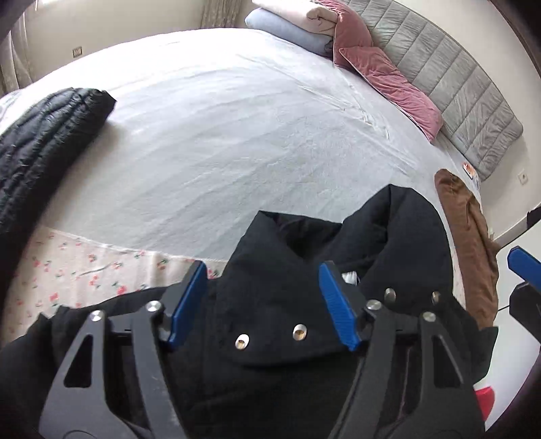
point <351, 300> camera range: 78 mm.
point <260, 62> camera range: 578 mm.
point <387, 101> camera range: 795 mm.
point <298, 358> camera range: 134 mm.
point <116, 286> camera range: 180 mm.
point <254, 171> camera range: 314 mm.
